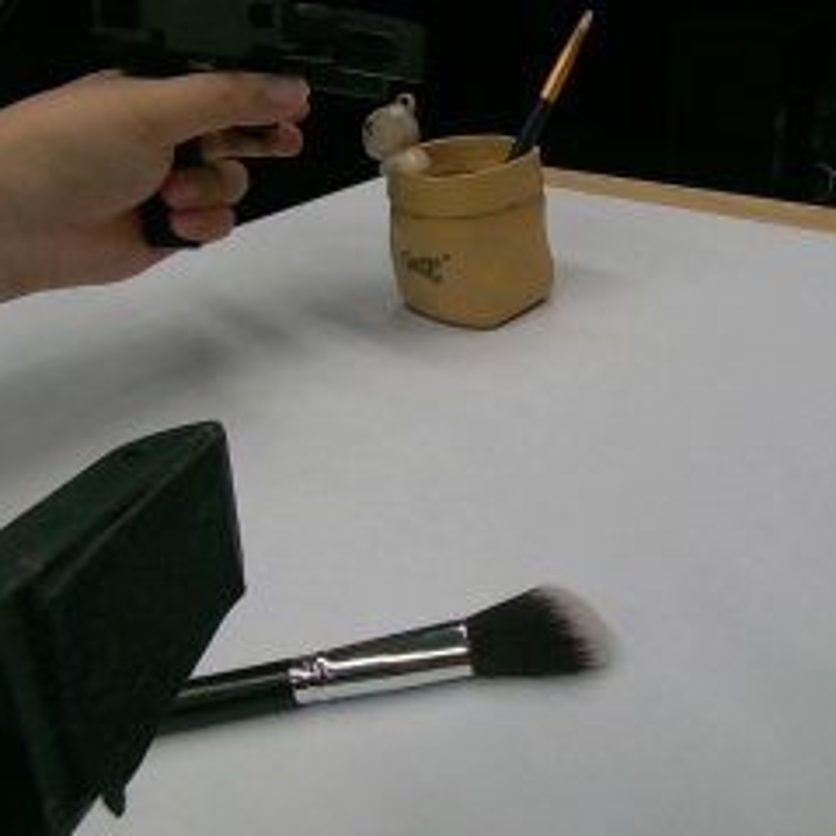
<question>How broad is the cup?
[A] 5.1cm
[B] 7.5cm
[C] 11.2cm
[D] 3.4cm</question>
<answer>[B] 7.5cm</answer>
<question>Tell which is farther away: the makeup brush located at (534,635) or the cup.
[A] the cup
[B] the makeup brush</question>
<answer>[A] the cup</answer>
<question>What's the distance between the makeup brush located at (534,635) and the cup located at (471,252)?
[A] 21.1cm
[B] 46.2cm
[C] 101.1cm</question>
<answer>[A] 21.1cm</answer>
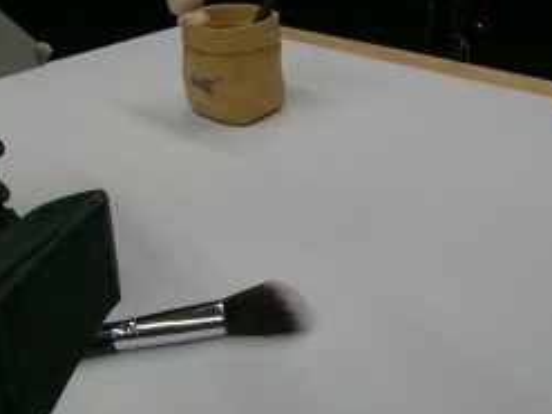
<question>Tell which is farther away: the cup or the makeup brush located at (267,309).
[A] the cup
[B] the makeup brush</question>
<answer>[A] the cup</answer>
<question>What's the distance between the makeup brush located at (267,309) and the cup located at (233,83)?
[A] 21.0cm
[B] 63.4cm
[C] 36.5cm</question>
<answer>[A] 21.0cm</answer>
